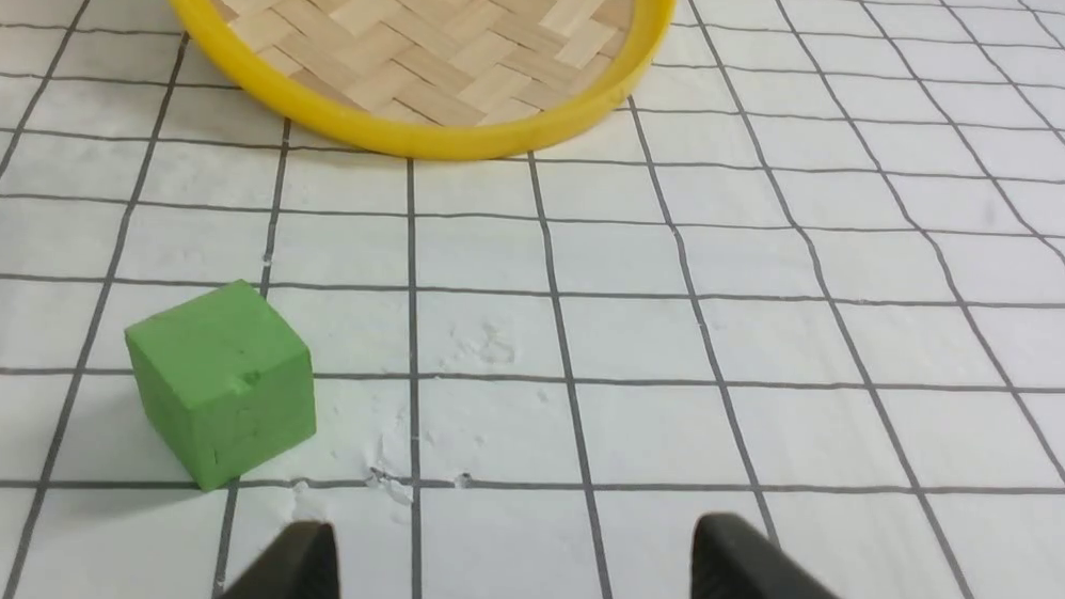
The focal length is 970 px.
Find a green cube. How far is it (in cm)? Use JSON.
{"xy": [220, 355], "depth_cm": 24.3}
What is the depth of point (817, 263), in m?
0.35
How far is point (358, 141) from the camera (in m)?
0.37
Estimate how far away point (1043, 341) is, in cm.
32.8
